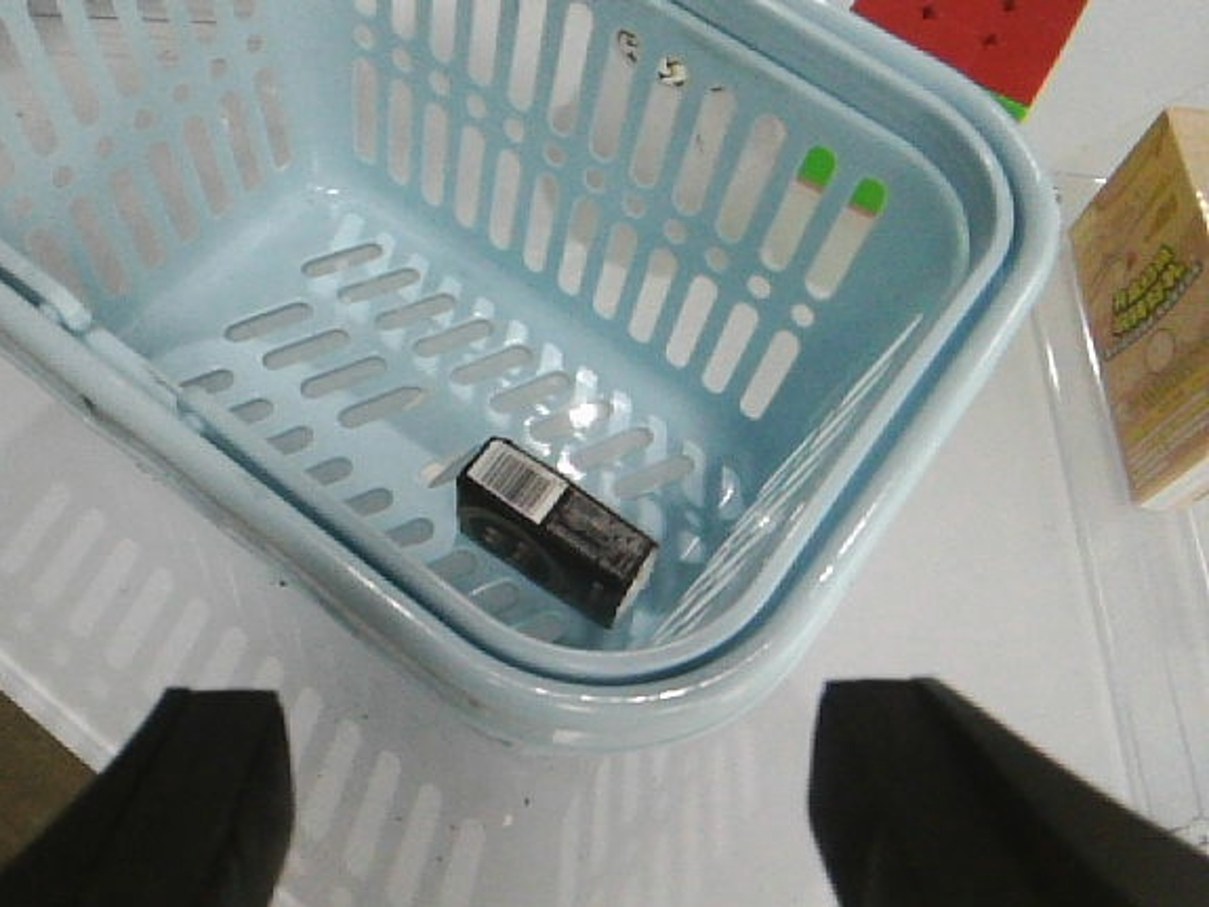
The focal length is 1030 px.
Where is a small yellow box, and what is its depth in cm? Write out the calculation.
Pixel: (1140, 236)
Edge pixels: (1139, 144), (1139, 501)
Size in pixels = 501 - 144 = 357 px
Real size ~ 16.1 cm
Distance from the camera = focal length * real size / size in pixels = 1030 * 16.1 / 357 = 46.5 cm
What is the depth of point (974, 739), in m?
0.093
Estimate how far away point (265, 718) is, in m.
0.102
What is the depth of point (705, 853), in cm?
37.6
